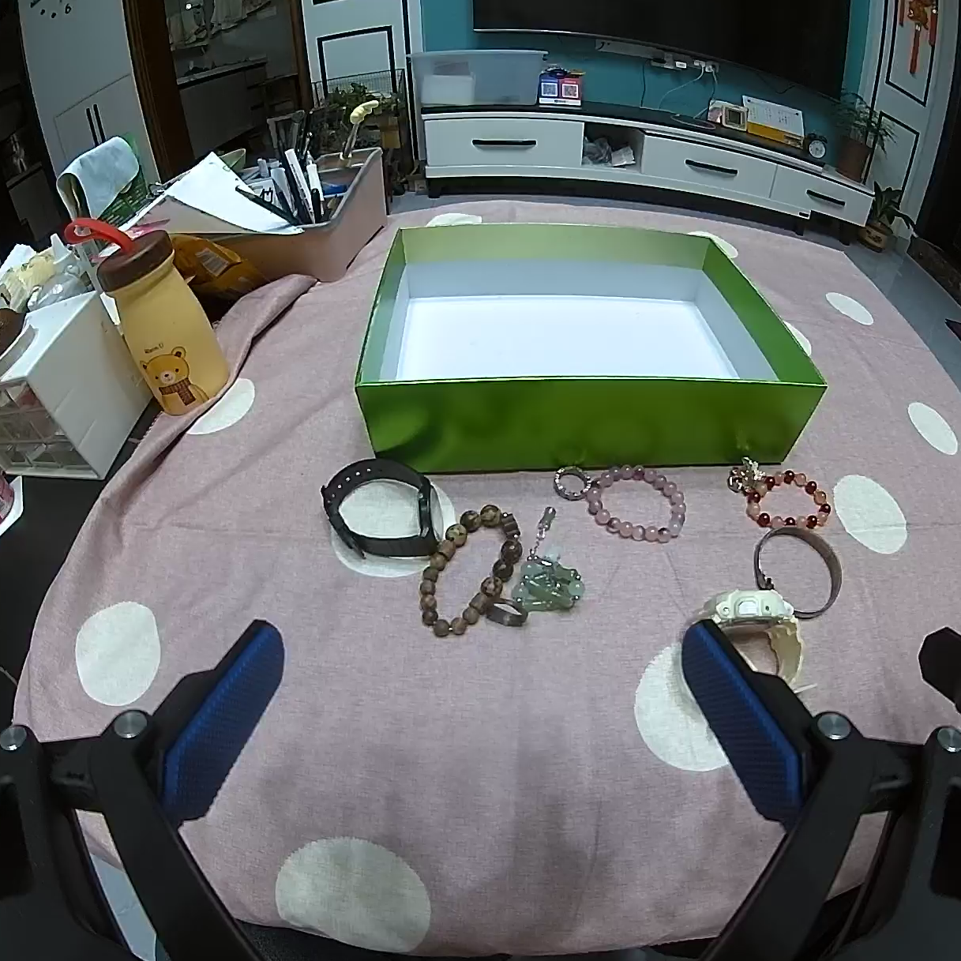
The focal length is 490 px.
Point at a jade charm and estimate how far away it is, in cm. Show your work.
Pixel: (544, 587)
Opposite edges: (528, 555), (580, 574)
Size in the image = √((580 − 528)² + (574 − 555)²) = 55 px
Real size ≈ 2.8 cm
Depth = focal length × real size ÷ size in the image = 490 × 2.8 ÷ 55 = 24.9 cm
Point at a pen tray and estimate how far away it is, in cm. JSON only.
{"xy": [320, 252], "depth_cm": 42.3}
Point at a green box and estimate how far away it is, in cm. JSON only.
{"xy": [513, 345], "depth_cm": 36.7}
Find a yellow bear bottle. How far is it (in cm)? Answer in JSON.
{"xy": [167, 331], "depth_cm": 28.7}
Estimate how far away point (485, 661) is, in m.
0.223
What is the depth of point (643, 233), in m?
0.359
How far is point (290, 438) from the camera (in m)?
0.314
